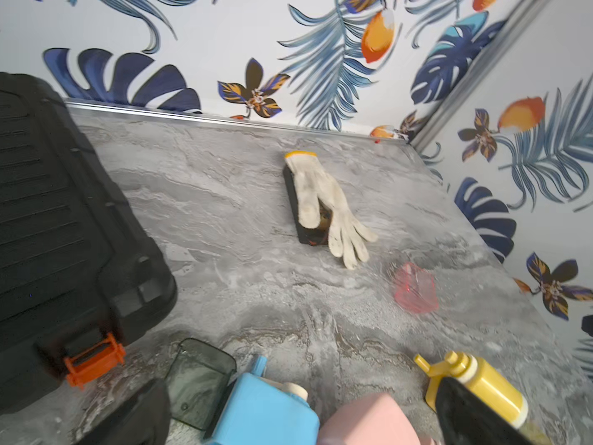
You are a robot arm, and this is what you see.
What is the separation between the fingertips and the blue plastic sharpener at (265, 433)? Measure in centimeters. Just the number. 14.6
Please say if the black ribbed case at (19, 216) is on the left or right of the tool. left
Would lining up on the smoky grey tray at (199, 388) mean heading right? no
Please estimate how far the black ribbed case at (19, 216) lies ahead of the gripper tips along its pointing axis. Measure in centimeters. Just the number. 12.4
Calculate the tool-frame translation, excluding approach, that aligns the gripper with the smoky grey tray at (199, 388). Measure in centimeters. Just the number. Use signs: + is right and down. (-9.5, 14.3)
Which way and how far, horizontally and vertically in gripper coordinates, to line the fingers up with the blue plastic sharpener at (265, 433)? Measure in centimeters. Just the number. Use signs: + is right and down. (-2.9, 12.9)
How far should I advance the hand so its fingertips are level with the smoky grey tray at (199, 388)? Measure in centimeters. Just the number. 10.6
